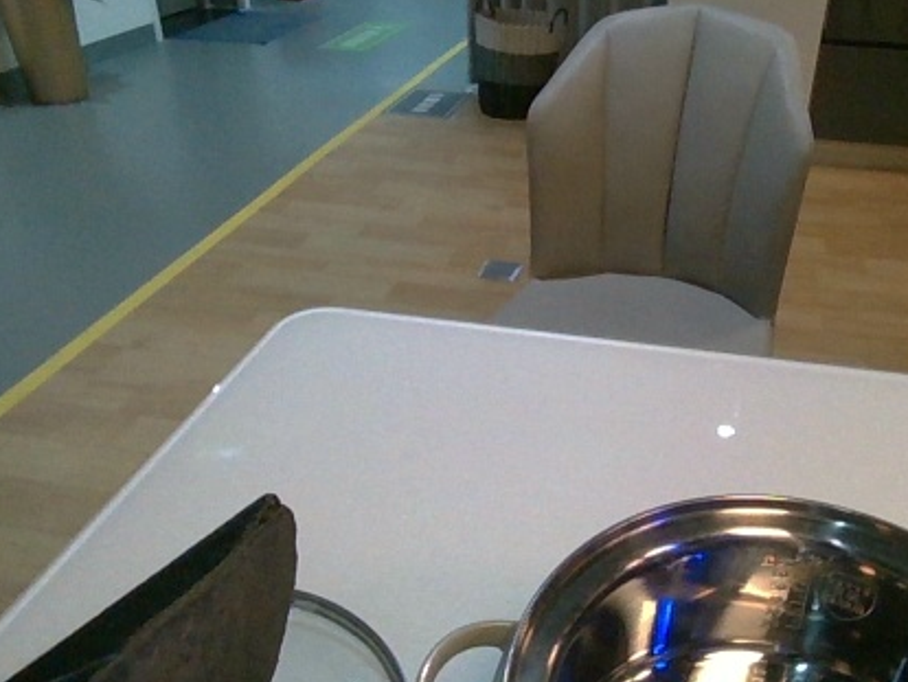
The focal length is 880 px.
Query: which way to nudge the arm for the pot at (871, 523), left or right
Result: right
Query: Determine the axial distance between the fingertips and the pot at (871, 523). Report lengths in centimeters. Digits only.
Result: 23.3
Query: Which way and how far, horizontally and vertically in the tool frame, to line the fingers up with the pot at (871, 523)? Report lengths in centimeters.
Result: right 13.0; down 20.2
